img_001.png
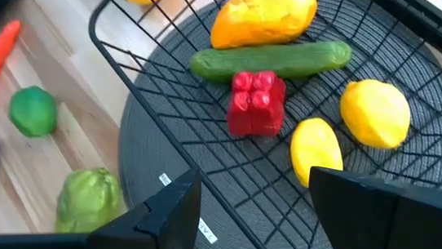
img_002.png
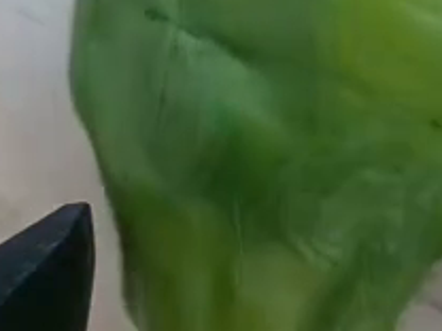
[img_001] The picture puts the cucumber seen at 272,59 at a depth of 0.27 metres.
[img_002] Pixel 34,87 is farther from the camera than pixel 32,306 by 0.06 metres.
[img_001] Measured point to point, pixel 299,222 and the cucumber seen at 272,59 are 0.17 metres apart.
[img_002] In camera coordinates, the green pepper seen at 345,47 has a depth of 0.07 metres.
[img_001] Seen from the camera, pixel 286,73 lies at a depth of 0.27 metres.
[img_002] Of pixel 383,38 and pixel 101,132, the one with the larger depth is pixel 101,132.
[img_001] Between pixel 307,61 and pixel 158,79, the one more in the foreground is pixel 307,61.
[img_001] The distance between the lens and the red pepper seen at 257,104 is 0.23 metres.
